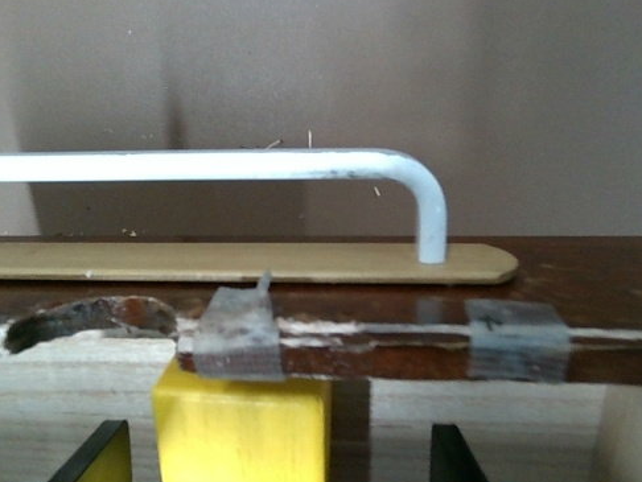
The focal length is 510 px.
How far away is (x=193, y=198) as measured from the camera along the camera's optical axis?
0.30 meters

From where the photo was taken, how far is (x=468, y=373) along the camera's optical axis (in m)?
0.11

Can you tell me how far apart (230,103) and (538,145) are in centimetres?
17.0

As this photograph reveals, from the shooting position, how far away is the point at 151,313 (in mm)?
128

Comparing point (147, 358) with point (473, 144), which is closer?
point (147, 358)

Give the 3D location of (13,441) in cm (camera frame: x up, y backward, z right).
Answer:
(-8.5, -21.1, -12.9)

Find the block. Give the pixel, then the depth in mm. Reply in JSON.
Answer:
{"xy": [243, 454], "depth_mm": 144}

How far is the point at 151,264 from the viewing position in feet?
0.47

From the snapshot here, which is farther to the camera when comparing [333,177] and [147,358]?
[147,358]

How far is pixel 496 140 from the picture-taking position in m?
0.28

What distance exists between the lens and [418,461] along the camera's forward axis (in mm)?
198

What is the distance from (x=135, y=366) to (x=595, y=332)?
0.16 meters

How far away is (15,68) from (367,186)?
0.21m

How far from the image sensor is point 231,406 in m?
0.14

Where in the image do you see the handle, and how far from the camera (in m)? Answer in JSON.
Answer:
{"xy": [157, 169], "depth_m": 0.136}

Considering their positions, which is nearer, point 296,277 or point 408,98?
point 296,277

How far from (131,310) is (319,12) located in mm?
198

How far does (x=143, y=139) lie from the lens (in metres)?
0.29

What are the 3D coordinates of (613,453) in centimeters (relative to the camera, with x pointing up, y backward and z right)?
(-7.4, -17.5, 10.2)
